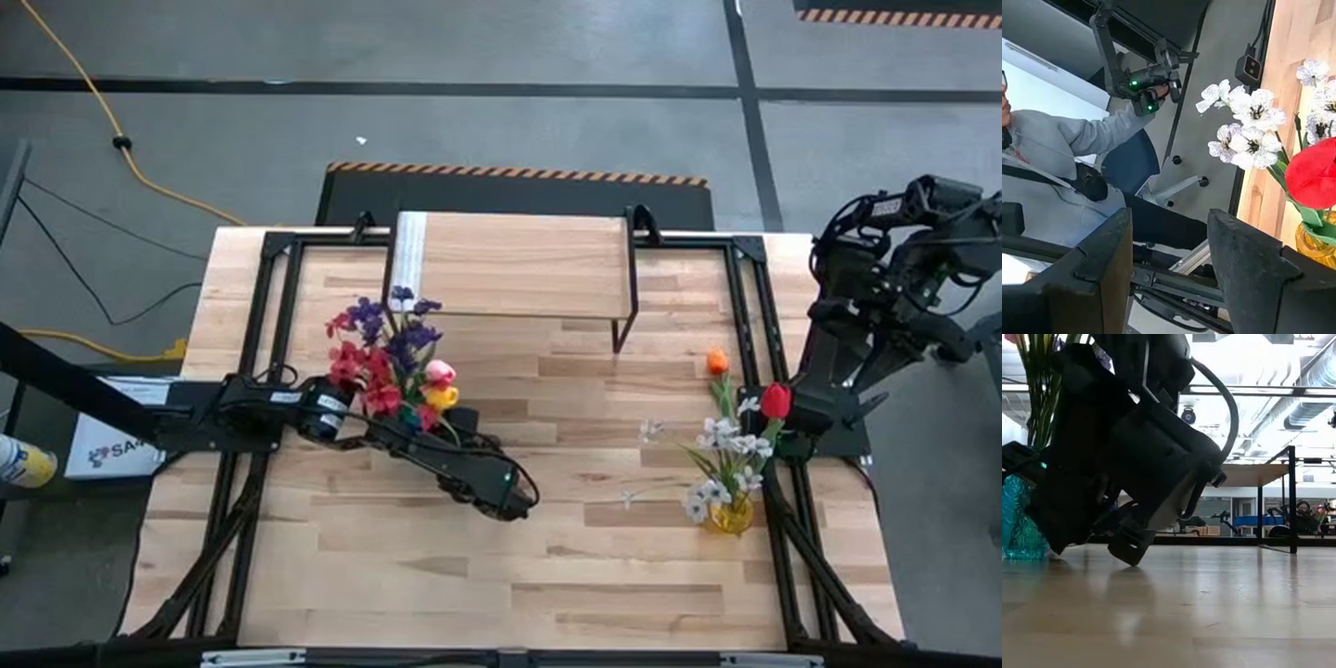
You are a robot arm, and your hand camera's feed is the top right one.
The red tulip located at [1321, 172] is positioned to the gripper's right.
For the fingertips to be even with the red tulip located at [1321, 172], the arm must advance 3 cm.
